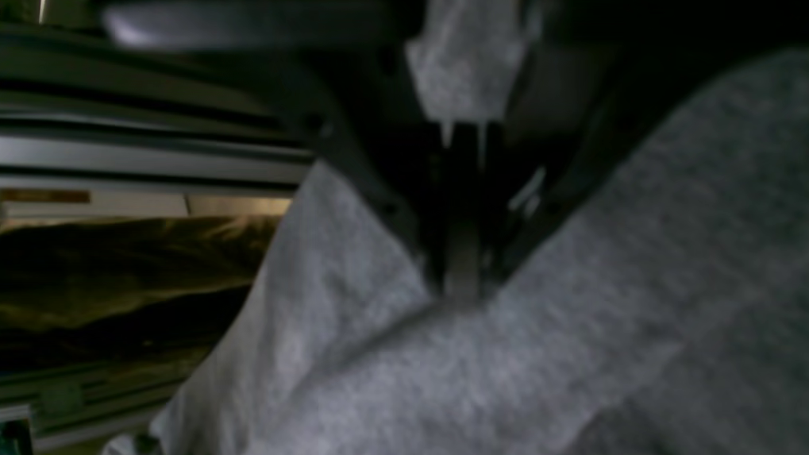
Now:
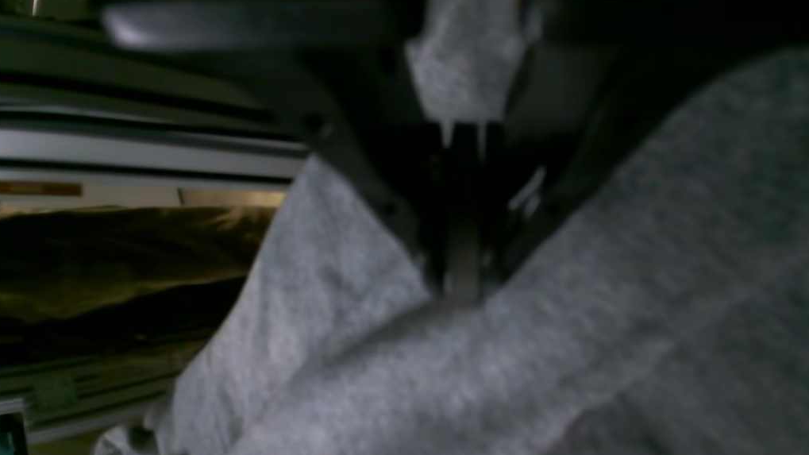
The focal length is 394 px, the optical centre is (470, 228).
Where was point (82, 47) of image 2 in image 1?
[90, 55]
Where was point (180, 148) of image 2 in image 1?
[188, 154]
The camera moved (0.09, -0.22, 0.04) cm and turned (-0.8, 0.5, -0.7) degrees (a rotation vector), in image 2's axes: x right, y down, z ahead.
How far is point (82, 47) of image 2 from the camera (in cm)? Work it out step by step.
Match in image 1: (90, 55)
Lens distortion: too large to triangulate
Depth ≈ 20.0 cm
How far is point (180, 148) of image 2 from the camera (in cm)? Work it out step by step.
Match in image 1: (188, 154)
Lens distortion: too large to triangulate
Depth ≈ 23.4 cm
